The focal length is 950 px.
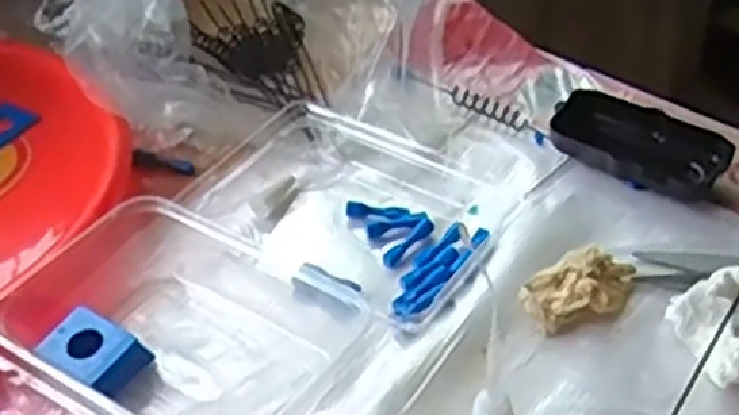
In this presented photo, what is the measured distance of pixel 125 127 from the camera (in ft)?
1.97

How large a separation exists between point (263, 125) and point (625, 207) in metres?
0.23

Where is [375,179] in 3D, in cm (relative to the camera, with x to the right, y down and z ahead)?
(0.4, -1.7, 59.0)

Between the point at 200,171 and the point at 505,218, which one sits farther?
the point at 200,171

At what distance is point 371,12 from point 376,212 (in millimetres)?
158

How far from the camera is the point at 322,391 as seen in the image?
0.47m

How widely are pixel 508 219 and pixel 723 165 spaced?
139 millimetres

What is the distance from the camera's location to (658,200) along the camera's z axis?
557 millimetres

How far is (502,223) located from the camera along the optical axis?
0.54m

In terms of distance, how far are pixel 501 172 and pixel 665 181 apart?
0.10 meters

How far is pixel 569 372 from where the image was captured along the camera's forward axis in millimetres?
470

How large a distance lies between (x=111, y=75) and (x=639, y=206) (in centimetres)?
34.0

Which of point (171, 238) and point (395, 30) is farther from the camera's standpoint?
point (395, 30)

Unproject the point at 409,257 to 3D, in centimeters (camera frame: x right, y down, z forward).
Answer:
(2.3, 2.9, 54.0)

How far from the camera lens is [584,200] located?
0.56 meters

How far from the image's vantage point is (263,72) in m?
0.68

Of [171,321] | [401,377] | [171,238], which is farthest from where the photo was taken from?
[171,238]

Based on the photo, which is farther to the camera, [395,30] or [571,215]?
[395,30]

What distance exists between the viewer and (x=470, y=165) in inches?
23.62

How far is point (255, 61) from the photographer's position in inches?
27.18

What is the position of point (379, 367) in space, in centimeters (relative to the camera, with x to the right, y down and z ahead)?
(0.5, 8.2, 48.5)

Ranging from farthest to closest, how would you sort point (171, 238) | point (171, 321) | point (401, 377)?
point (171, 238), point (171, 321), point (401, 377)

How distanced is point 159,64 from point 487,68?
0.23 metres
